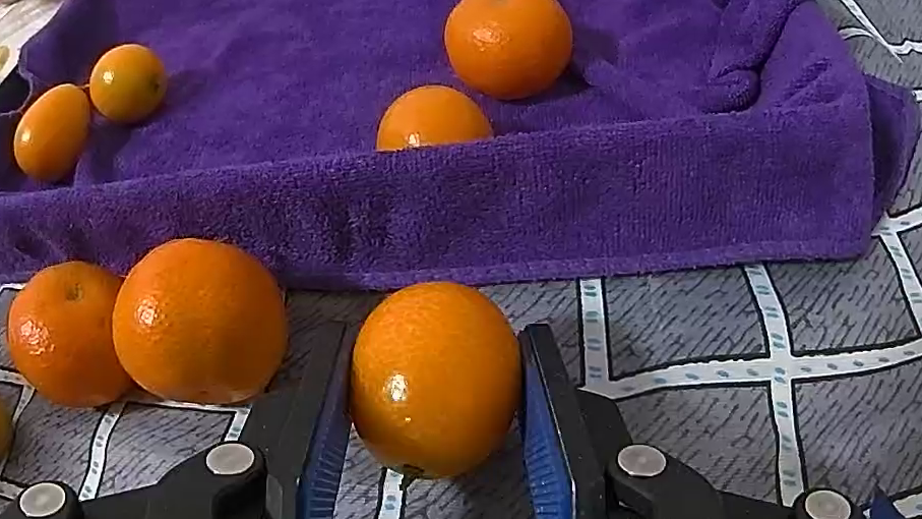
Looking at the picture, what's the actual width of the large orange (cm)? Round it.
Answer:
3 cm
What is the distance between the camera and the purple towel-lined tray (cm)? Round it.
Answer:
15 cm
